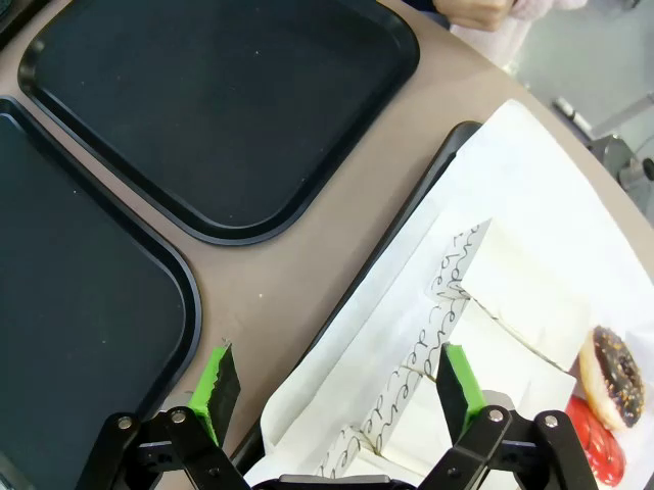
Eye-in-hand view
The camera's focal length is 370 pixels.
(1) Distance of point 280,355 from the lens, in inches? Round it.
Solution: 10 inches
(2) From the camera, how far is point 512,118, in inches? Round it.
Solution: 10 inches
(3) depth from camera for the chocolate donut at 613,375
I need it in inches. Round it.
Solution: 8 inches
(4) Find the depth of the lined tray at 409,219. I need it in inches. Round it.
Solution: 10 inches
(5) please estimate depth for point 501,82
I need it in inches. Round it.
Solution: 12 inches
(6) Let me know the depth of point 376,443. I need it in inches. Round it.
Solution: 8 inches
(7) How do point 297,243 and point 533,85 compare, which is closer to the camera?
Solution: point 297,243
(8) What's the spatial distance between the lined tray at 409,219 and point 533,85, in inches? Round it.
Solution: 65 inches
